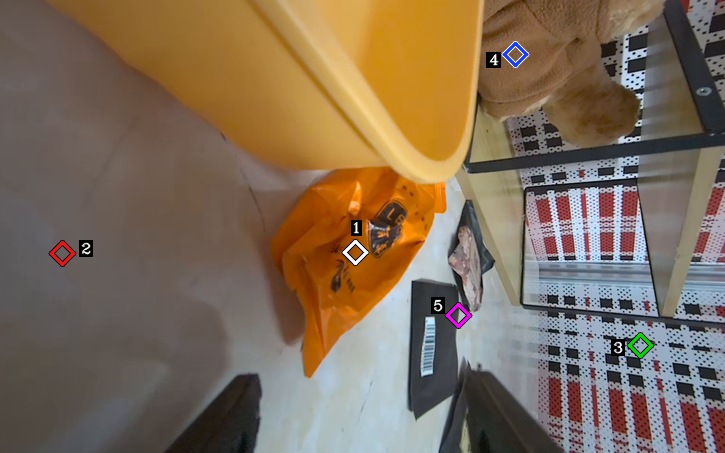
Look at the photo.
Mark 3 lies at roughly 0.657 m from the camera.
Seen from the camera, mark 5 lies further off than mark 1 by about 0.147 m.
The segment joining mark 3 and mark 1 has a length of 0.790 m.
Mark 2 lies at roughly 0.072 m from the camera.
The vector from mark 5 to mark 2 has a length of 0.272 m.
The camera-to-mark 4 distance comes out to 0.271 m.
